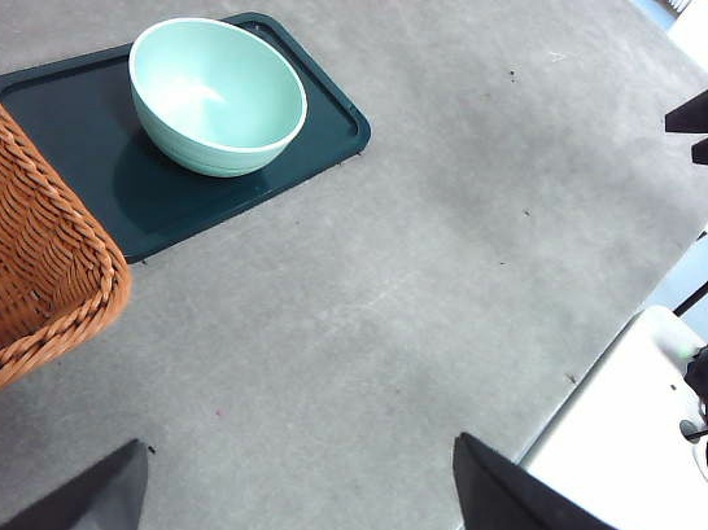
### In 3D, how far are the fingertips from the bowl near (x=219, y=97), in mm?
395 millimeters

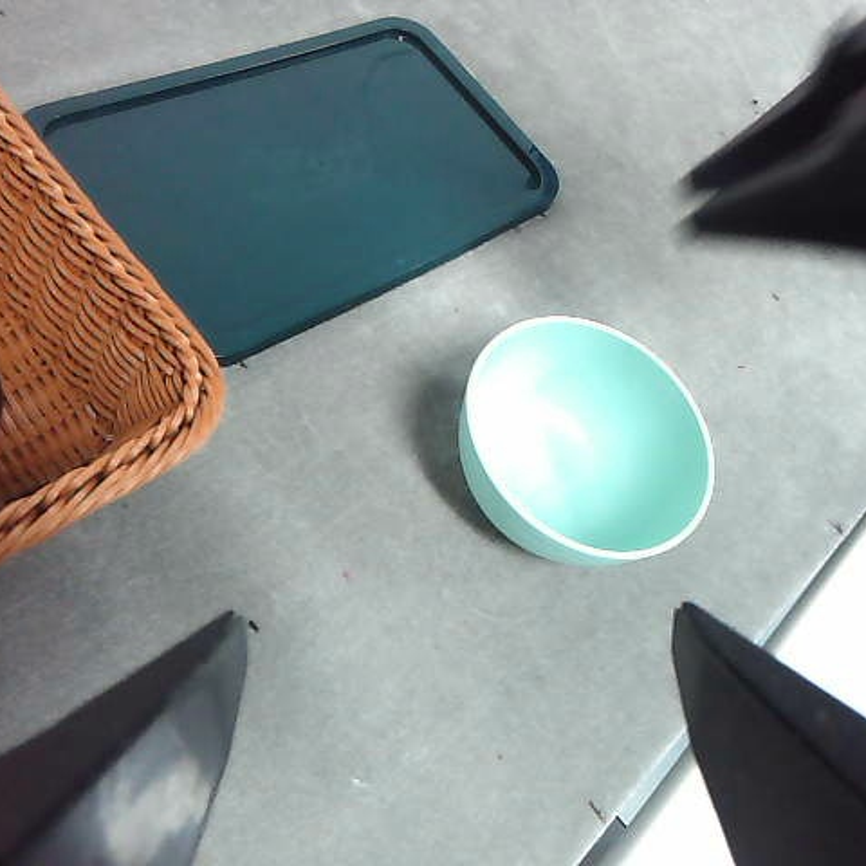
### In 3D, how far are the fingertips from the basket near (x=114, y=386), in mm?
251 millimeters

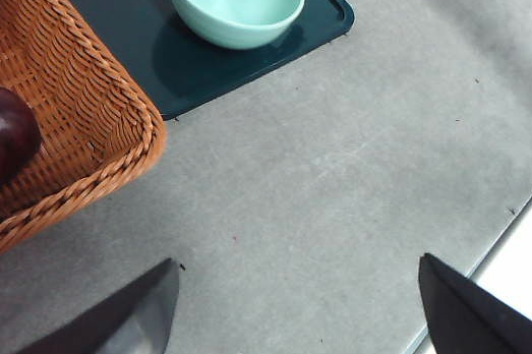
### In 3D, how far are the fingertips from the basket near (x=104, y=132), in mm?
251 millimeters

